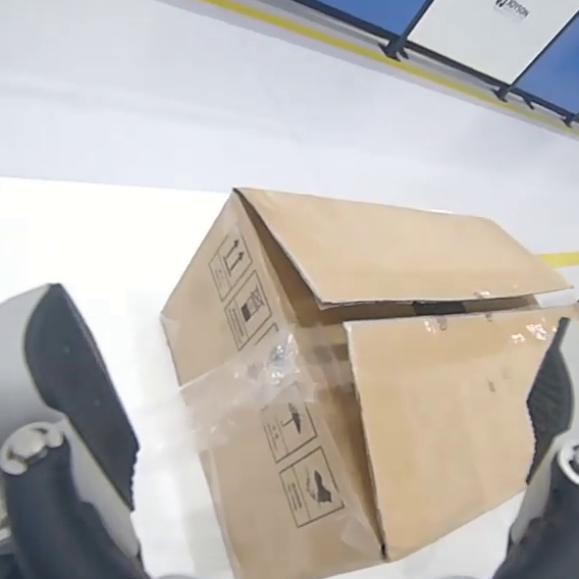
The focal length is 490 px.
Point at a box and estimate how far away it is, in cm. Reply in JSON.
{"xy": [359, 330], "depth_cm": 26.1}
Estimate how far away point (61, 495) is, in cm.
7.2
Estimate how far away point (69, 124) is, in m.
1.379
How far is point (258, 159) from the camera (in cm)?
178.2
